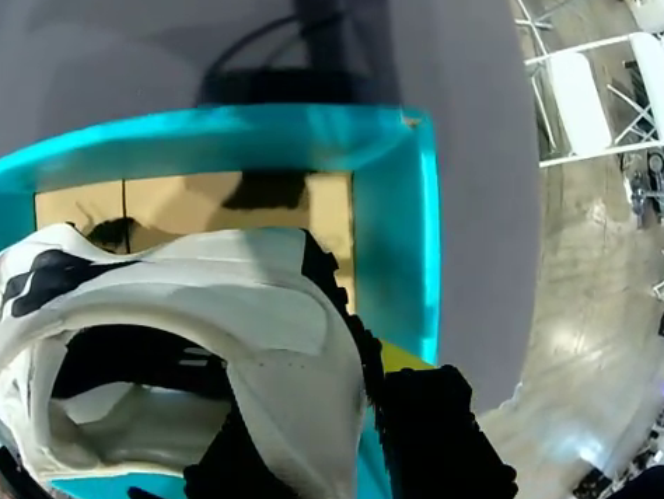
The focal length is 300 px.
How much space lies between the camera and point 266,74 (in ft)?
0.75

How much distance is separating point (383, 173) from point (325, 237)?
0.10 metres

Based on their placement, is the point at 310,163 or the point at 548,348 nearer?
the point at 310,163

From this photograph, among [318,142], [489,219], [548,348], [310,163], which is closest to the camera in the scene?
[318,142]

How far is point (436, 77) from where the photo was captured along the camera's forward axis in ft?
0.82

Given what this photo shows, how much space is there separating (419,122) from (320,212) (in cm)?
14.6

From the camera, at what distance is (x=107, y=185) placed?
0.710ft

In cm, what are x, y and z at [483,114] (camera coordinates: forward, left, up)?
(26.5, -16.3, 14.4)

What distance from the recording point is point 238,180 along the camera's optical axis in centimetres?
23.7

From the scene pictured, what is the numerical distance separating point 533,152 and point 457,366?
27.4cm

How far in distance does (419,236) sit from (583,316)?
2096 mm

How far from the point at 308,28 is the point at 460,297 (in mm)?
316

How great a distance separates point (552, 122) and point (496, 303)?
143.2 centimetres

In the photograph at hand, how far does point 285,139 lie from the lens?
13.6 centimetres

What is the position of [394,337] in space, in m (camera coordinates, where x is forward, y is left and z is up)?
(0.172, -0.037, -0.054)

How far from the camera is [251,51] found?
222 mm

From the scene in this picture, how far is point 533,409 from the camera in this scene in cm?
146.0

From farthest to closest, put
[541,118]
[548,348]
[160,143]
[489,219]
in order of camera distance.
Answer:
1. [548,348]
2. [541,118]
3. [489,219]
4. [160,143]

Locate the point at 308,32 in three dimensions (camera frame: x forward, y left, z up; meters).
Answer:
(0.227, 0.026, 0.204)

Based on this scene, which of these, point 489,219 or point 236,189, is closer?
point 236,189

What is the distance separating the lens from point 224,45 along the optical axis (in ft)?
0.71

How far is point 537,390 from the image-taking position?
142.5 centimetres

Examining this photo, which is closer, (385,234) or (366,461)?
(385,234)
